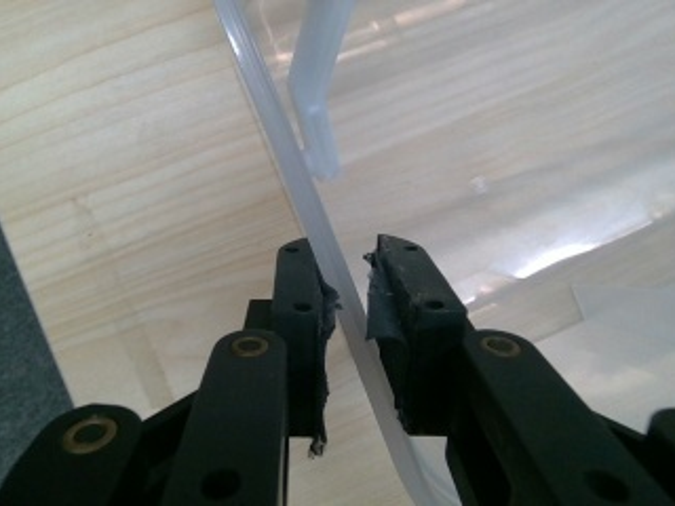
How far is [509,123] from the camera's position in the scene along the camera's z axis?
192 mm

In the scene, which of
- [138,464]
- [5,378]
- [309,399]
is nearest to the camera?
[138,464]

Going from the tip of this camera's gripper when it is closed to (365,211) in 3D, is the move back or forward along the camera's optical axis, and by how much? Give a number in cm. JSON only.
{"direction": "forward", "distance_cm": 7.1}

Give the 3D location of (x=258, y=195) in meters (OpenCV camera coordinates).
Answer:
(-0.032, -0.023, 0.180)

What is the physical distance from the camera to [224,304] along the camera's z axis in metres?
0.177

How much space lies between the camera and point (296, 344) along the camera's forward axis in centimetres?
7.9

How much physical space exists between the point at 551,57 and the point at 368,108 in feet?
0.264

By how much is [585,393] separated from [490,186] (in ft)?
0.309

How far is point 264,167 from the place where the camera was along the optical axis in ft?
0.592

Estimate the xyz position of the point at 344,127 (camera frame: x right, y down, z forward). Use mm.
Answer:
(3, -50, 184)

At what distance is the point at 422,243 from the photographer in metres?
0.187

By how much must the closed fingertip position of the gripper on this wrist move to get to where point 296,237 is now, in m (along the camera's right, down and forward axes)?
(-0.019, -0.014, 0.068)

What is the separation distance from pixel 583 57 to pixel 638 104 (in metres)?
0.030

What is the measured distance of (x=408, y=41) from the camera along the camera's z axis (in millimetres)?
187

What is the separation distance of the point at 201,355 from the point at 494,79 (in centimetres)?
16.3

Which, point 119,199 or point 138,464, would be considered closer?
point 138,464

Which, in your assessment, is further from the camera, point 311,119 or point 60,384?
point 60,384

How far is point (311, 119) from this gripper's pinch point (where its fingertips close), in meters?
0.092

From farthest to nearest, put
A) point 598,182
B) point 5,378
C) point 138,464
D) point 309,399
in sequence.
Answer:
point 5,378
point 598,182
point 309,399
point 138,464

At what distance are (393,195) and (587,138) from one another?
8.6cm

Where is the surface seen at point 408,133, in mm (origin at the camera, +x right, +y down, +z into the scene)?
(28, -48, 187)

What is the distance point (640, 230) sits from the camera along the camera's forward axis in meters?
0.199

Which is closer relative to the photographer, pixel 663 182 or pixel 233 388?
pixel 233 388

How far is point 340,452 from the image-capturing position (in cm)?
18.4

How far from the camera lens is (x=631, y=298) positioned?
19.8 cm

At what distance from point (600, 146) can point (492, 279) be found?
2.84 inches

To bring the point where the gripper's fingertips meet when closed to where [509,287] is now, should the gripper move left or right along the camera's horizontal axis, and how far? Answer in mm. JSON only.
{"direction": "right", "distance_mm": 68}
